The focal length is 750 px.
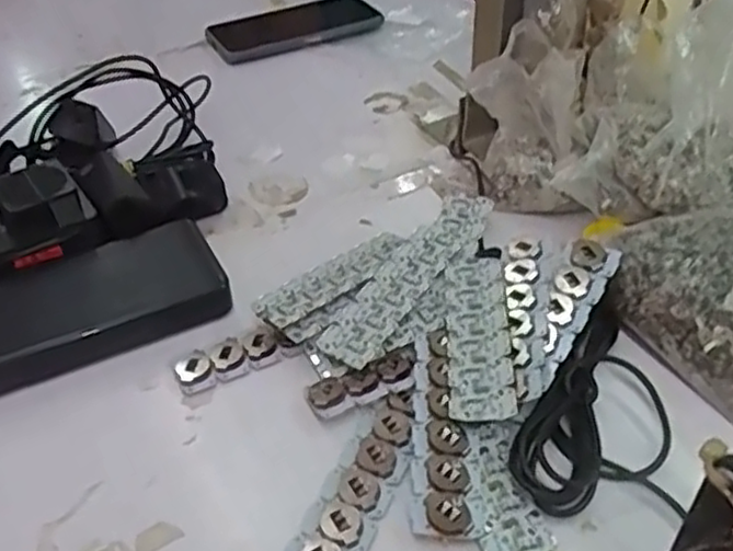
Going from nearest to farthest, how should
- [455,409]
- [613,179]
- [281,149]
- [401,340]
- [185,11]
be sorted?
[455,409] < [401,340] < [613,179] < [281,149] < [185,11]

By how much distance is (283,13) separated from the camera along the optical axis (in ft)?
2.395

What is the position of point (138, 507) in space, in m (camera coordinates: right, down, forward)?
(-0.099, 0.101, 0.327)

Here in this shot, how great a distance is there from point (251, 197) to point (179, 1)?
60.8cm

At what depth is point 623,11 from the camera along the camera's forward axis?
1.636 ft

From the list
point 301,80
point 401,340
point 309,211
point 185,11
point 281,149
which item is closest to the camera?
point 401,340

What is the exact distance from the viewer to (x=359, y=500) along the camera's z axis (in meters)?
0.322

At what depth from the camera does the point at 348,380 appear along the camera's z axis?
0.367m

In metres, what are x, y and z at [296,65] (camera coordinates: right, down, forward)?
(-0.064, -0.192, 0.679)

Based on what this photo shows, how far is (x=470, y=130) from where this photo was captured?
1.772ft

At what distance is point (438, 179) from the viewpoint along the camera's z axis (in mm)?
520

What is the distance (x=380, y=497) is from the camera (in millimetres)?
324

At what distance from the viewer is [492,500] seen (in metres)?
0.321

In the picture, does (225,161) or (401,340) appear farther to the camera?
(225,161)

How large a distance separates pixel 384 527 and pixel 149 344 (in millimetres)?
165

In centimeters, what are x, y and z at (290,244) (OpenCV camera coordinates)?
(-4.8, -2.0, 47.6)

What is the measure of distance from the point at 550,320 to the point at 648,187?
0.357 feet

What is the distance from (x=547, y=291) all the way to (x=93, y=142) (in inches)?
12.11

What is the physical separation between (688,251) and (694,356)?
0.053 m

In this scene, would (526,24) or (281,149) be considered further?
(281,149)

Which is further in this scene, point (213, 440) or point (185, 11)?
point (185, 11)

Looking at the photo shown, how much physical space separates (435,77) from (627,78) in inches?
8.72

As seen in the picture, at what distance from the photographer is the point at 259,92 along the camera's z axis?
2.090 feet
